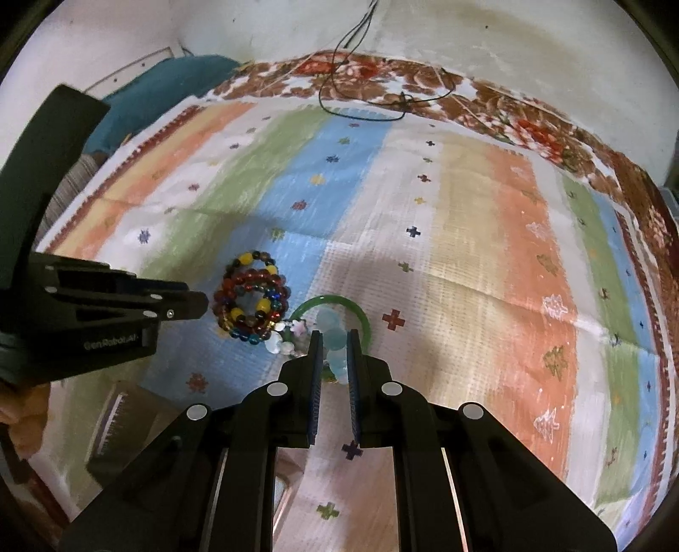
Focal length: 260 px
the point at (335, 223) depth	11.3in
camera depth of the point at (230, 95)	22.9in
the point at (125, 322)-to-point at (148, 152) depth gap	14.3in
